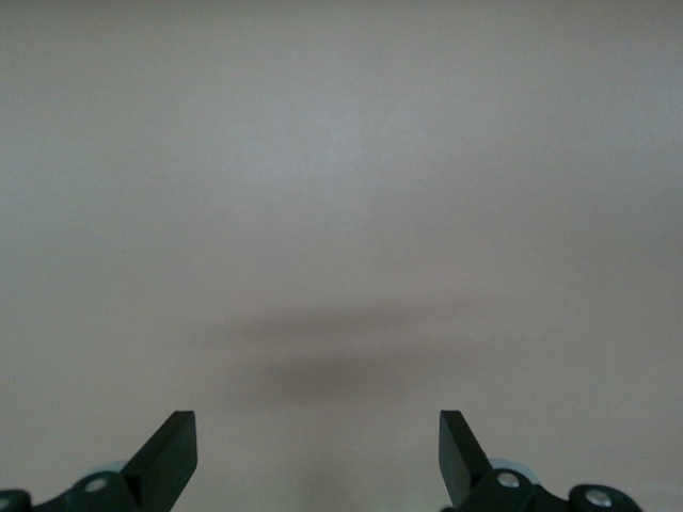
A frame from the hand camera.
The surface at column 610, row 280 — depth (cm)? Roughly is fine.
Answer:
62 centimeters
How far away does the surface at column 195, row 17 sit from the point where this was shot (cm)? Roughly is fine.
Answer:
56 centimeters
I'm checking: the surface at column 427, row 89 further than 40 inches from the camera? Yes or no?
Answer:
No
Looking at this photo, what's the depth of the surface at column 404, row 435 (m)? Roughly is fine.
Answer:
0.64 meters
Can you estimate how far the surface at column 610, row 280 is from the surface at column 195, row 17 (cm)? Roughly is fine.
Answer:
71 centimeters
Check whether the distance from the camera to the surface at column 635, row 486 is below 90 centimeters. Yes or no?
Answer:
Yes
